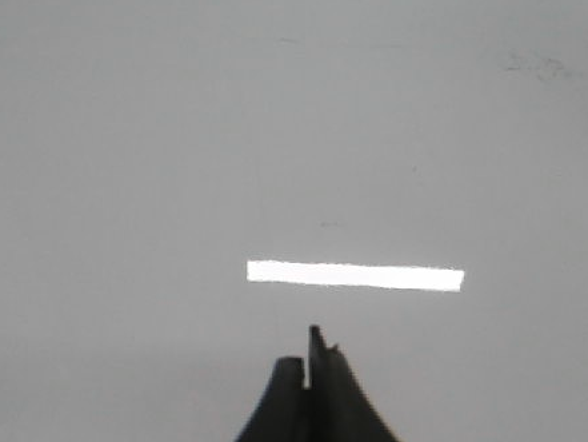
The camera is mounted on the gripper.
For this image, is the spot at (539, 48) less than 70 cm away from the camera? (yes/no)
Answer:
yes
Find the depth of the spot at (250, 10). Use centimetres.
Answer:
approximately 35.8 cm
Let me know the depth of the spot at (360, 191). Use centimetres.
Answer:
approximately 34.1 cm
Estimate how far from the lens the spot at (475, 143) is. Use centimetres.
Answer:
approximately 34.4 cm
